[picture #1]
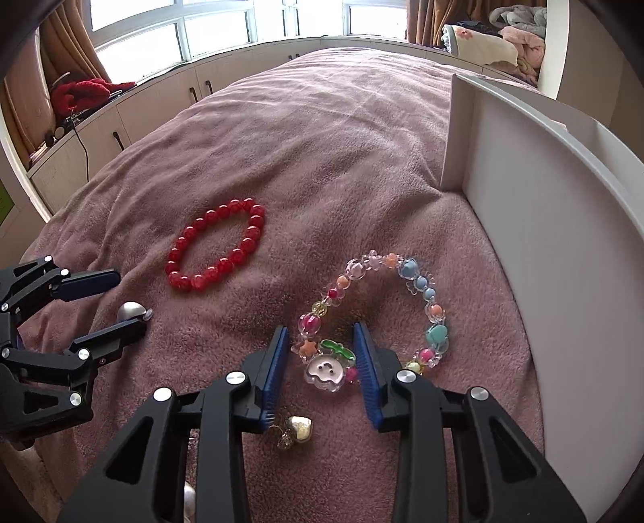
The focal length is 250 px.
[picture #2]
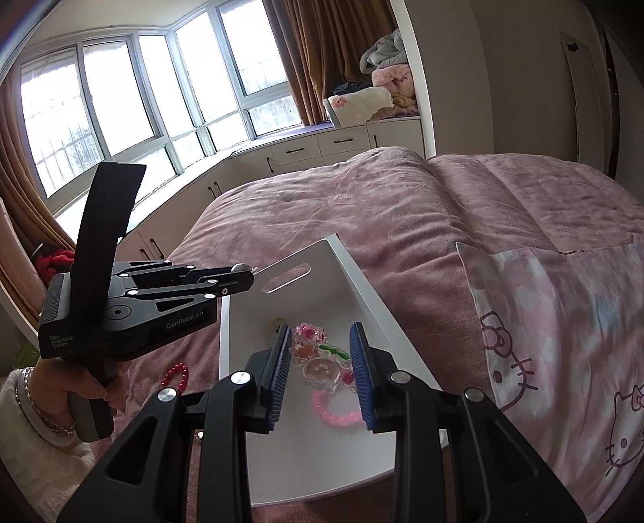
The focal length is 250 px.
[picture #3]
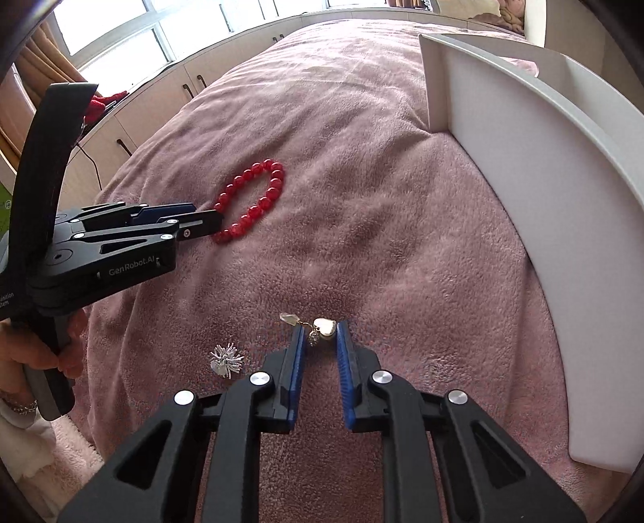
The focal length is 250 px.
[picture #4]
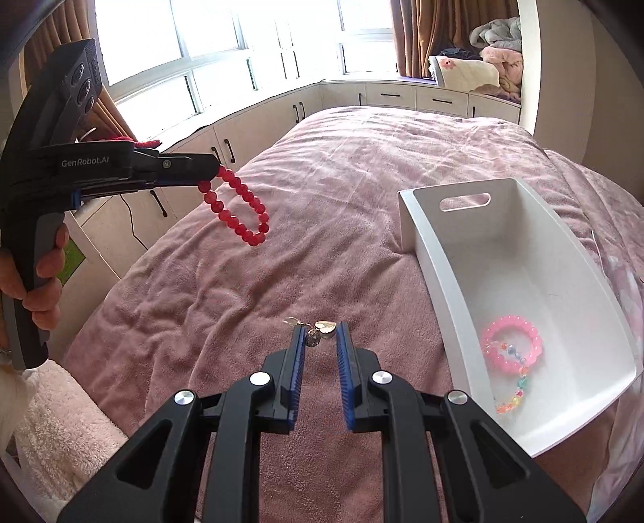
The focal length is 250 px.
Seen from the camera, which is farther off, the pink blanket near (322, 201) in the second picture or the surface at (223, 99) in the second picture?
surface at (223, 99) in the second picture

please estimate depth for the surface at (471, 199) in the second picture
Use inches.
19.0

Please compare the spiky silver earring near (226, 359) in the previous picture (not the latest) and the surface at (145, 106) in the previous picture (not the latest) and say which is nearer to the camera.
spiky silver earring near (226, 359) in the previous picture (not the latest)

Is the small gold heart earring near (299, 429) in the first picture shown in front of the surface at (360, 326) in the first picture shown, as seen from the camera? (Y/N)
Y.

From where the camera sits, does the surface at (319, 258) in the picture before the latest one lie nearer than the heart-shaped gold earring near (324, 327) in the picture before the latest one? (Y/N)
N.

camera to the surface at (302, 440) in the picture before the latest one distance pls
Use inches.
3.9

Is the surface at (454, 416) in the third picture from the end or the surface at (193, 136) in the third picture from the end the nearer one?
surface at (454, 416) in the third picture from the end

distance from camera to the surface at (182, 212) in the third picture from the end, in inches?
50.1

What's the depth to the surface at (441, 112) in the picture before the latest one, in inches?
6.8

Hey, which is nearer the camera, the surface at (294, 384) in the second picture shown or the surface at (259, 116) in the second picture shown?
surface at (294, 384) in the second picture shown

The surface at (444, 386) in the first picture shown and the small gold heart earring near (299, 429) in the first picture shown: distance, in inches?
2.6

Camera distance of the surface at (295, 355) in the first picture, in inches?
4.3

